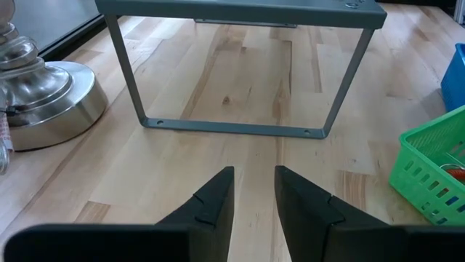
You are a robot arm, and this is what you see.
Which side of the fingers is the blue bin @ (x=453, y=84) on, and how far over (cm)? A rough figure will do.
right: 27 centimeters

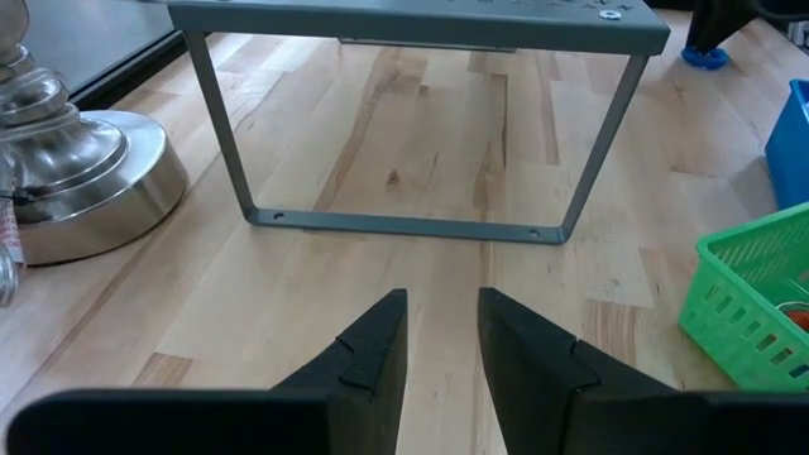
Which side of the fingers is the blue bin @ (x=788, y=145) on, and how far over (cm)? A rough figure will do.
right: 27 centimeters

